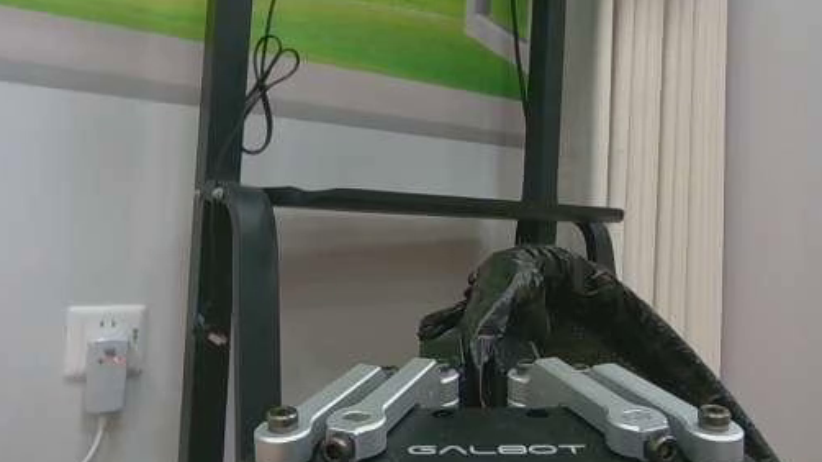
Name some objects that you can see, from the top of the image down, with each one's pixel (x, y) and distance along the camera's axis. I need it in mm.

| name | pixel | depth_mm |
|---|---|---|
| white wall socket | [84, 325] | 764 |
| white plug adapter | [107, 359] | 754 |

